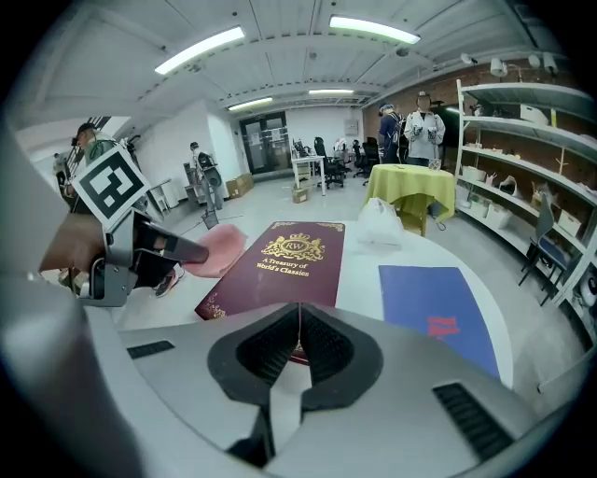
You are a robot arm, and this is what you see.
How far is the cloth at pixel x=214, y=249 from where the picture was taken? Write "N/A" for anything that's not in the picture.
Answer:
21 cm
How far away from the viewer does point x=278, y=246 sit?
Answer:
22 cm
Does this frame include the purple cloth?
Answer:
No
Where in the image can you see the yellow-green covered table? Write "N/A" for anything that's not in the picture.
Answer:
x=410, y=186
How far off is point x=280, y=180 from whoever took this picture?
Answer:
477 cm
